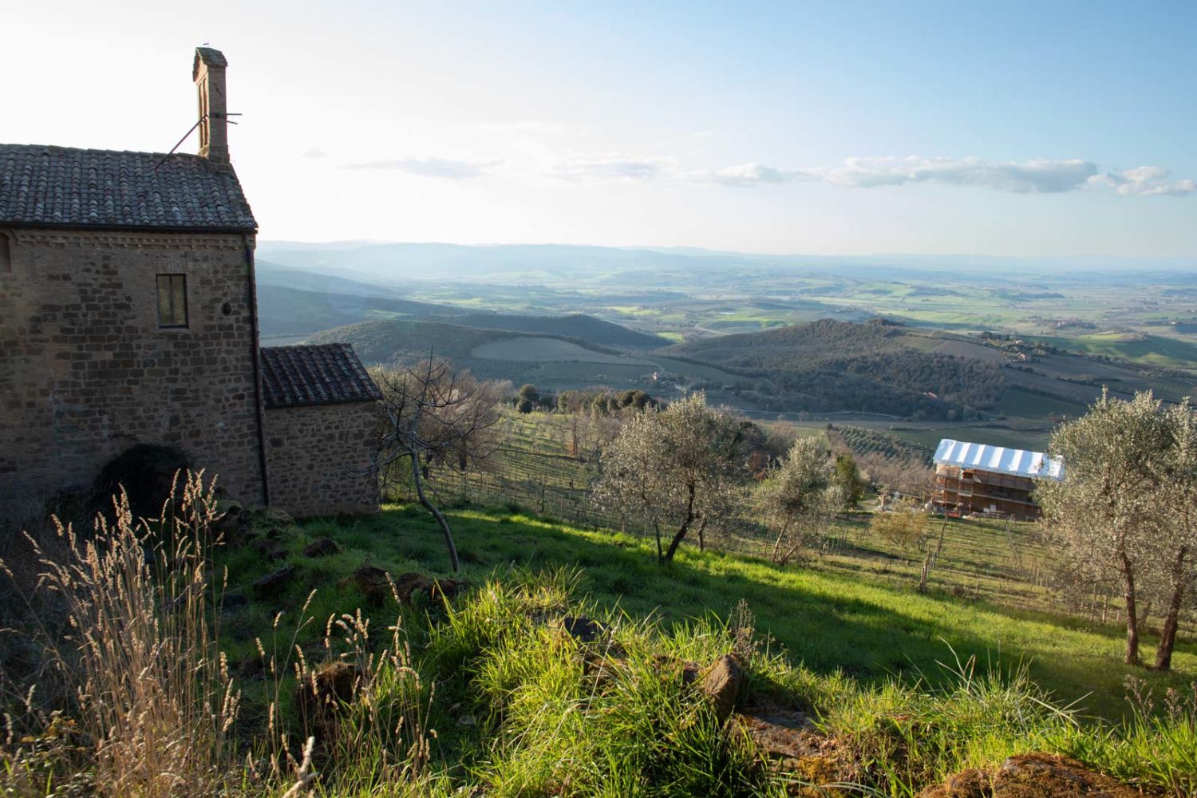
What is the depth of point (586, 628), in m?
5.797
